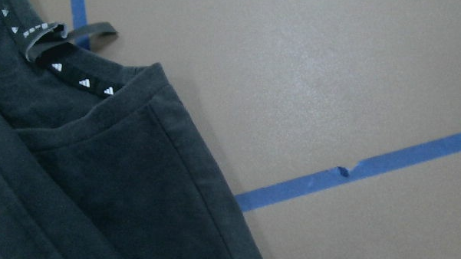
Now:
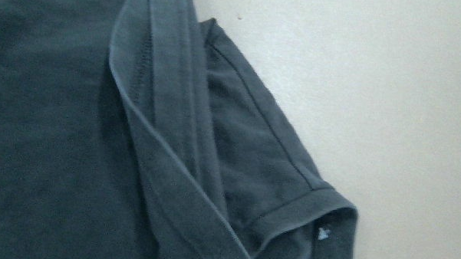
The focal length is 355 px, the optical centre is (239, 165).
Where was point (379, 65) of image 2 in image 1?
out of view
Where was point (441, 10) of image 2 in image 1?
out of view
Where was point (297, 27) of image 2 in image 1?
out of view
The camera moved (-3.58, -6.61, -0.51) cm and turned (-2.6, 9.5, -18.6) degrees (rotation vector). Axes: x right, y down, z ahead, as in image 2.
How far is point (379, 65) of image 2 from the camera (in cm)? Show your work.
Match in image 1: out of view, so can't triangulate
Estimated depth ≈ 26.2 cm
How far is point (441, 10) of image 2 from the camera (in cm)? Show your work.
Match in image 1: out of view, so can't triangulate
Estimated depth ≈ 29.4 cm
